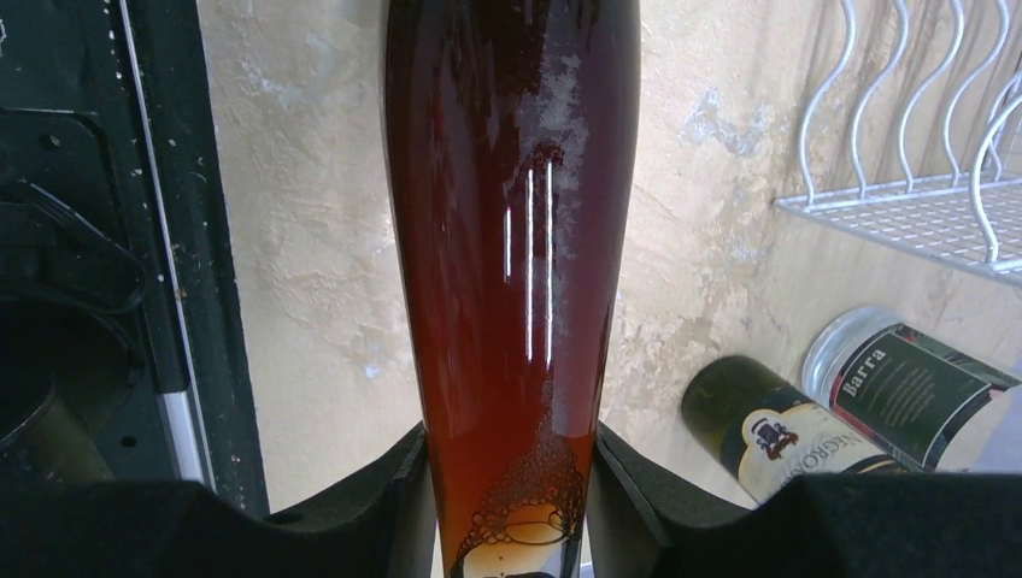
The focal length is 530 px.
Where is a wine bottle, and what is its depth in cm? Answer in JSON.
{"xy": [775, 438], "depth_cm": 31.3}
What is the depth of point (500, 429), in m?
0.102
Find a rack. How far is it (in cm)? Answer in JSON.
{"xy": [945, 216], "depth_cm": 30.6}
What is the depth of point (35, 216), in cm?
20.5
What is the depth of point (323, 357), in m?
0.279
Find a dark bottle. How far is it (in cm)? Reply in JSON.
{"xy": [512, 71], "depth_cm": 8.0}
